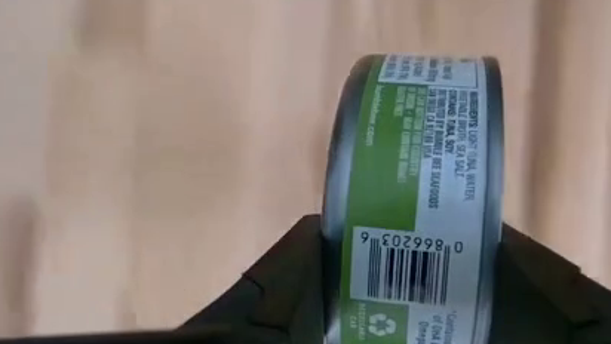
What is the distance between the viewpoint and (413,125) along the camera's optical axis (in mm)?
89

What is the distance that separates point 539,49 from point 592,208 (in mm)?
81

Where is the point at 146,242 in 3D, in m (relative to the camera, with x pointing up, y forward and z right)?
(-0.031, 0.226, -0.070)

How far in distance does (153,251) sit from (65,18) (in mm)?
112

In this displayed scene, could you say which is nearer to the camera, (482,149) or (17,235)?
(482,149)

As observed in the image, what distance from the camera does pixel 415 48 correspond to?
0.725 ft

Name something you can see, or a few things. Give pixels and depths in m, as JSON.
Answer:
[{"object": "labelled wall", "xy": [413, 235], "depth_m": 0.085}, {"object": "green label", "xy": [413, 196], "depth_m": 0.085}]

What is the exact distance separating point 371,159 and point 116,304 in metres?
0.178

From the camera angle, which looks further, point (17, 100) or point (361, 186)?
point (17, 100)

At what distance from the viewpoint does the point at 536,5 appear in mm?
219

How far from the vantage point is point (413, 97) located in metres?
0.094

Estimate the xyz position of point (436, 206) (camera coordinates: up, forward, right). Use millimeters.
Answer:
(-6, 84, 24)

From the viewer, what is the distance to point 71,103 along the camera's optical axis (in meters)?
0.226

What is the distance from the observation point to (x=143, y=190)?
22.6cm

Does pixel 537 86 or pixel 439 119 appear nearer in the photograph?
pixel 439 119

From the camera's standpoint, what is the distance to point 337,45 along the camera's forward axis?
0.729ft

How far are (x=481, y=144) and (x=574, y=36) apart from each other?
175 millimetres

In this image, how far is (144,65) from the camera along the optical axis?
0.739 feet
